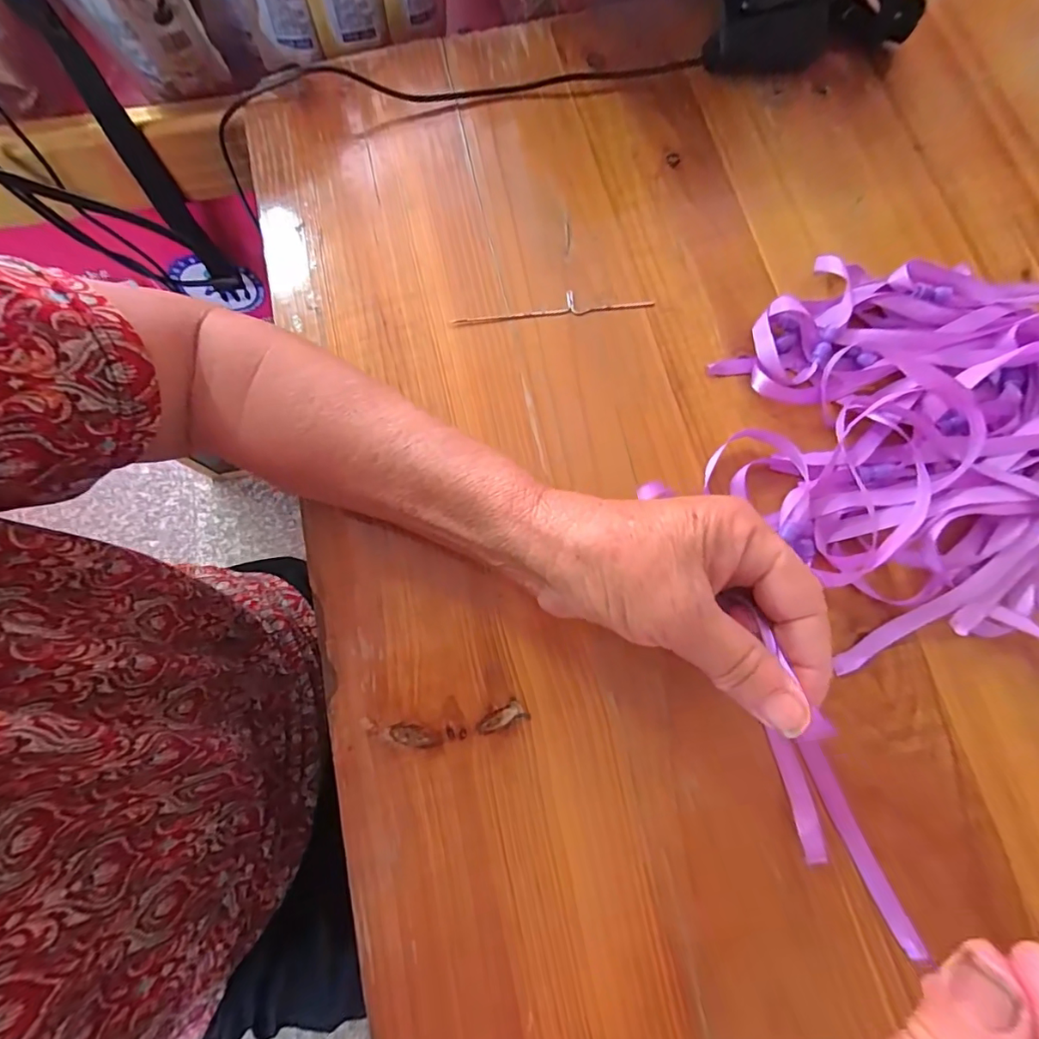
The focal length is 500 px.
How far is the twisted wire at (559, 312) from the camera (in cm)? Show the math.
Endpoints: (450, 321), (654, 302)
True size: about 12.3 cm
Apparent size = sqrt((654 - 450)^2 + (321 - 302)^2) = 205 px
Distance from the camera = focal length * true size / apparent size = 500 * 12.3 / 205 = 30.0 cm
